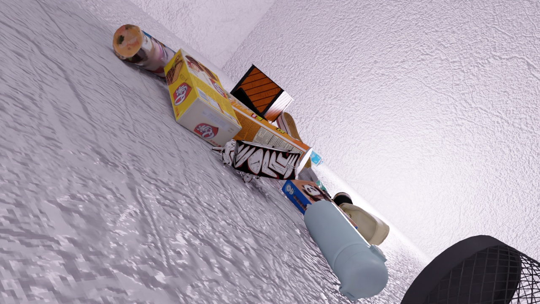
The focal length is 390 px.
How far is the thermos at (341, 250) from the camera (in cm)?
59.3
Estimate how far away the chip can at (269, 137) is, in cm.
83.4
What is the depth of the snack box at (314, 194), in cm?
79.0
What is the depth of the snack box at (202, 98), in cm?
76.8
